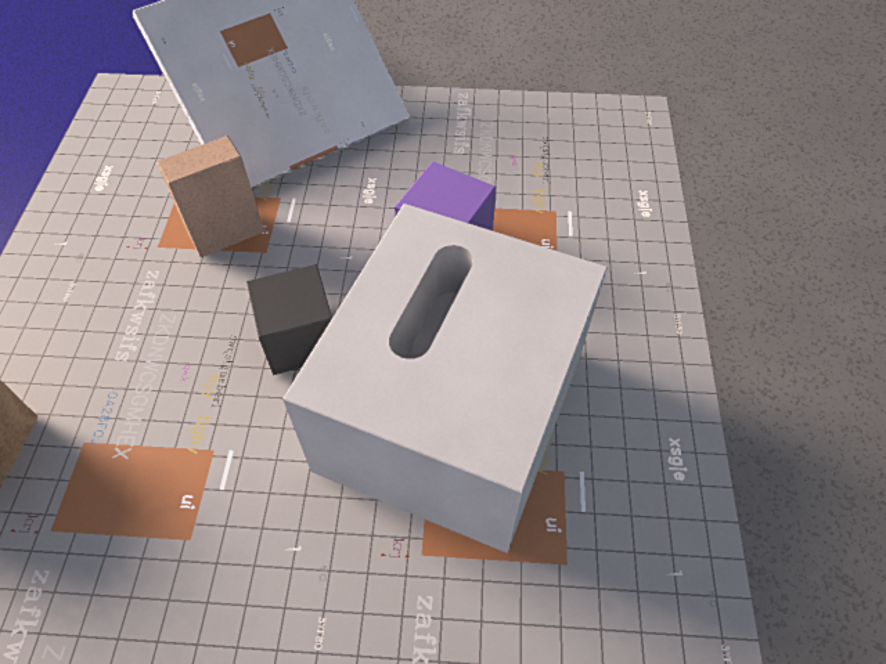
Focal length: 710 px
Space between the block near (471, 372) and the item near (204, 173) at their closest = 3.9 inches
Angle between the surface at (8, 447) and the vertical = 0 degrees
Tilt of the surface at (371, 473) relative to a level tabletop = 90 degrees
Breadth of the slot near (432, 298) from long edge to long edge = 0.7 inches
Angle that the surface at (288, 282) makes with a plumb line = 90 degrees
